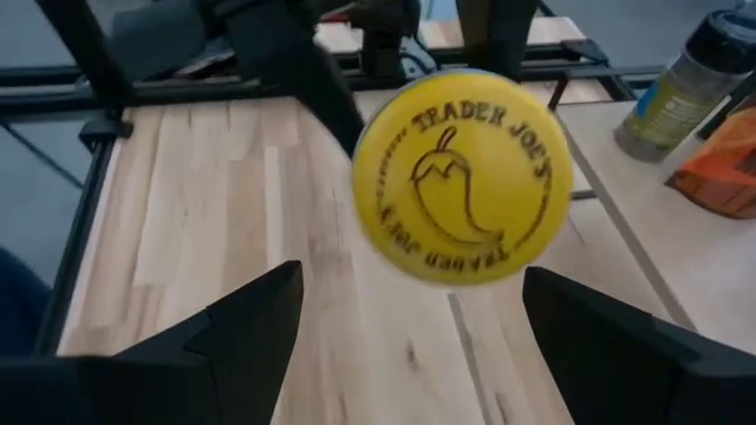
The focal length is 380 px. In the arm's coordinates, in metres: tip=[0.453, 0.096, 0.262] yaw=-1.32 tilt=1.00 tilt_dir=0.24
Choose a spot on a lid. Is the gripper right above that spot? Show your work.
Lid: pixel (463, 163)
Where the gripper would land: (416, 281)
Gap right in the image ≈ 0.006 m
Gap up in the image ≈ 0.007 m
Image right, in the arm's axes = (cos(yaw), sin(yaw)) = (cos(-1.32), sin(-1.32)) = (0.248, -0.969)
Image up, in the arm's axes = (-sin(yaw), cos(yaw)) = (0.969, 0.248)
Move = gap right · image right + gap up · image up = 0.006 · (0.248, -0.969) + 0.007 · (0.969, 0.248) = (0.008, -0.004) m
New position = tip + move = (0.453, 0.096) + (0.008, -0.004) = (0.461, 0.092) m
Distance to move = √(0.008² + (-0.004)²) = 0.009 m
Lined up (within 0.02 m)? 0.009 < 0.02, so yes
